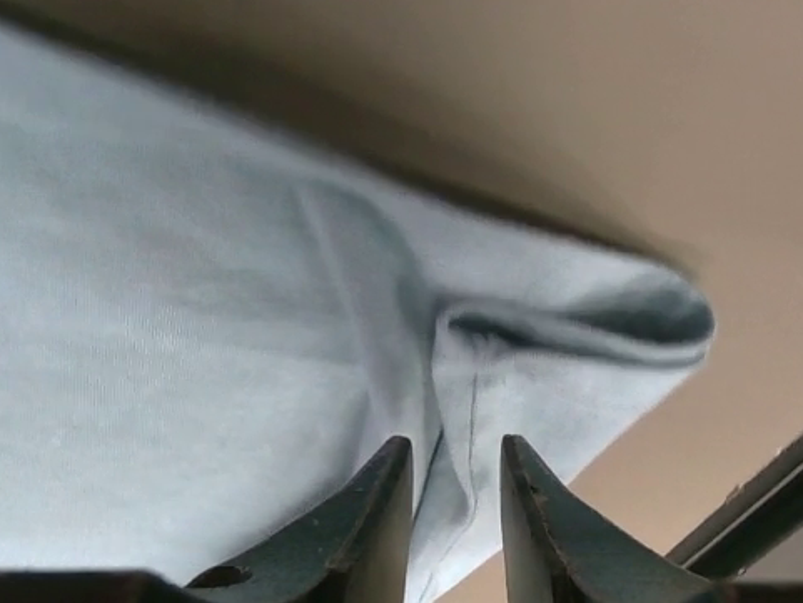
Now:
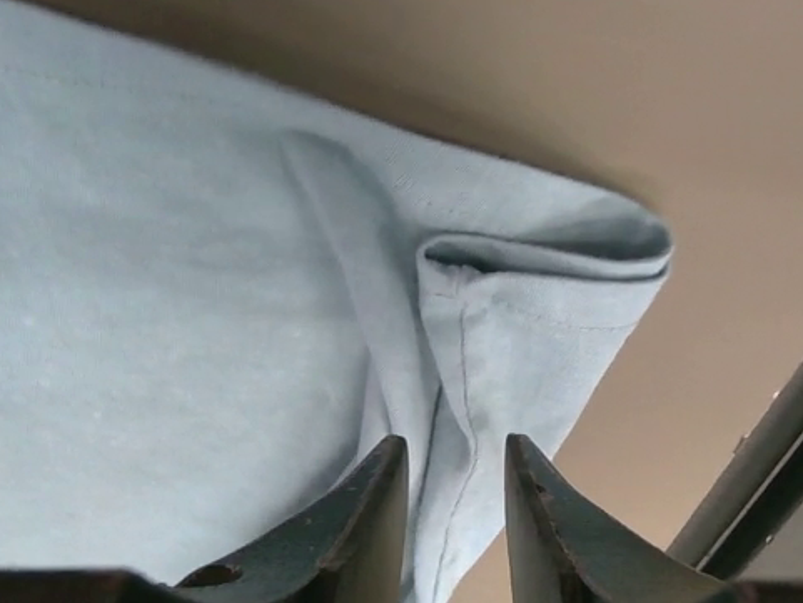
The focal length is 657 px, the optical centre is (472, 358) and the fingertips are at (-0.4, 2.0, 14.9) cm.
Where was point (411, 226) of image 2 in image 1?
[435, 288]
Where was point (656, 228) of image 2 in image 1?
[699, 305]
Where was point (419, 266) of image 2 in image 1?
[439, 329]
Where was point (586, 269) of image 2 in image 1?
[623, 352]
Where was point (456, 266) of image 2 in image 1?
[481, 336]
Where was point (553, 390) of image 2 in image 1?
[561, 449]
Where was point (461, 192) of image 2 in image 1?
[496, 260]
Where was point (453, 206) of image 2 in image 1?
[485, 273]
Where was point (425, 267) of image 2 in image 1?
[447, 333]
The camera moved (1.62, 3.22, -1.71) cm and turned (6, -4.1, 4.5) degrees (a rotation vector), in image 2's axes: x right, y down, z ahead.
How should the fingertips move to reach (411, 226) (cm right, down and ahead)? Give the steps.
In image 1: (435, 288)
Lens distortion: small
Corrected for the turn = (435, 288) rotated by (-6, 4.1, -4.5) degrees = (479, 358)
Parallax in y = 358 − 226 = 132 px
Pixels from centre = 358 − 358 = 0 px
Depth = (focal length × move down − pixels from centre × move ahead) / parallax = (657 × 3.22 − 0 × (-1.71)) / 132 = (2115.54 − 0) / 132 = 2115.54 / 132 = 16.0 cm
Right of the camera = (x − centre x) × depth / focal length = (411 − 472) × 16.0 / 657 = -1.5 cm
Down from the camera = (y − centre y) × depth / focal length = (226 − 358) × 16.0 / 657 = -3.2 cm
From the fingertips = (right, down, depth) − fingertips = (-1.5, -3.2, 16.0) − (-0.4, 2.0, 14.9) = (-1.1, -5.2, 1.1) cm
If I closed now, would that point be between the fingertips? no
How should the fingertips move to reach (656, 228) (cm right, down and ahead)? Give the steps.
In image 1: (699, 305)
Lens distortion: small
Corrected for the turn = (699, 305) rotated by (-6, 4.1, -4.5) degrees = (750, 353)
Parallax in y = 353 − 228 = 125 px
Pixels from centre = 353 − 358 = -5 px
Depth = (focal length × move down − pixels from centre × move ahead) / parallax = (657 × 3.22 − (-5) × (-1.71)) / 125 = (2115.54 − 8.55) / 125 = 2106.99 / 125 = 16.9 cm
Right of the camera = (x − centre x) × depth / focal length = (656 − 472) × 16.9 / 657 = 4.7 cm
Down from the camera = (y − centre y) × depth / focal length = (228 − 358) × 16.9 / 657 = -3.3 cm
From the fingertips = (right, down, depth) − fingertips = (4.7, -3.3, 16.9) − (-0.4, 2.0, 14.9) = (5.1, -5.3, 2.0) cm
If I closed now, would that point be between the fingertips? no
